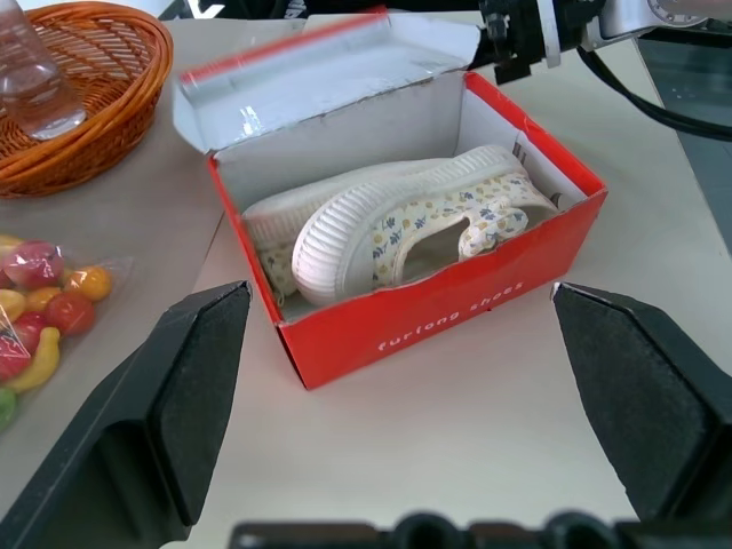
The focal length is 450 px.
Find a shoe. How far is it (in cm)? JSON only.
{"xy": [364, 243], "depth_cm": 24.2}
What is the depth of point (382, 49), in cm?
34.1
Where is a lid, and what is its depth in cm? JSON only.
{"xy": [245, 96], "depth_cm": 32.3}
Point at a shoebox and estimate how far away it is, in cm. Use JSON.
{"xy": [374, 88], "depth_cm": 30.9}
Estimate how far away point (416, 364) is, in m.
0.270
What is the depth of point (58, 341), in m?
0.287
